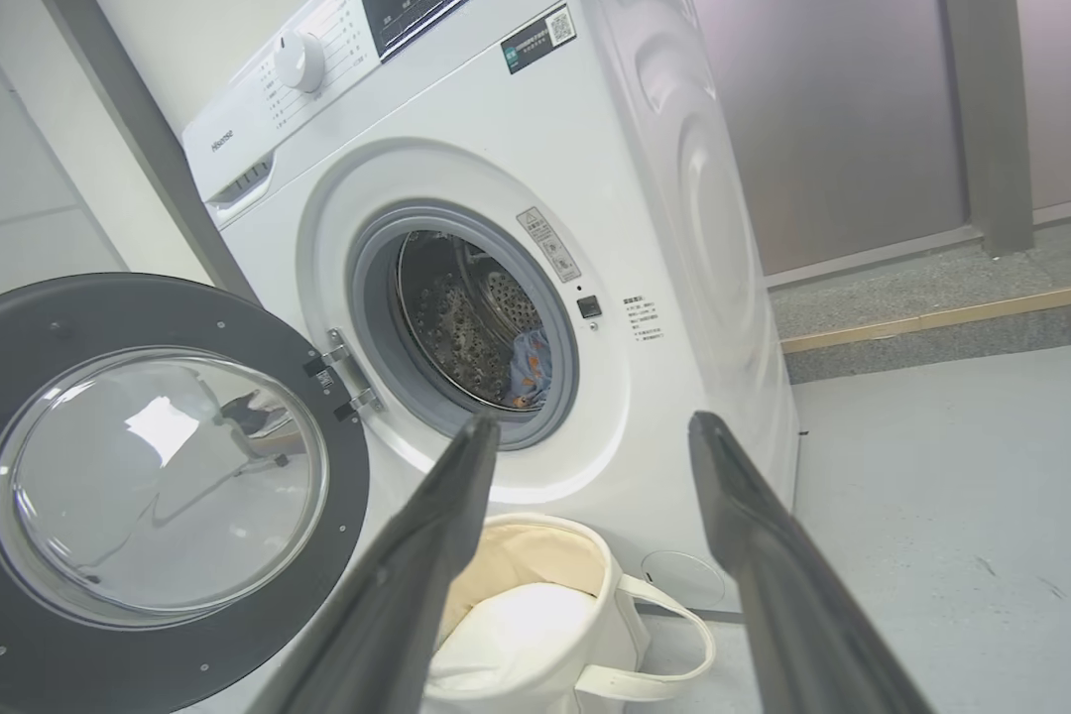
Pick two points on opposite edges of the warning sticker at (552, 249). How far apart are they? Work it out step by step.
Actual span ≈ 7.9 cm
Edge pixels: (526, 211), (573, 278)
Apparent span = √((573 − 526)² + (278 − 211)²) = 82 px
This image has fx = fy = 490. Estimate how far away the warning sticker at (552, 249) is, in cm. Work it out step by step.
Distance from the camera = focal length × actual span ÷ apparent span = 490 × 7.9 ÷ 82 = 47.2 cm
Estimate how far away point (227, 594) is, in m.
0.524
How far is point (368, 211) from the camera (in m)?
0.558
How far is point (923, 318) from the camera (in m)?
0.941
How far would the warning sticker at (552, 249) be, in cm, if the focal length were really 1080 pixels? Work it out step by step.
Distance from the camera = focal length × actual span ÷ apparent span = 1080 × 7.9 ÷ 82 = 104.0 cm
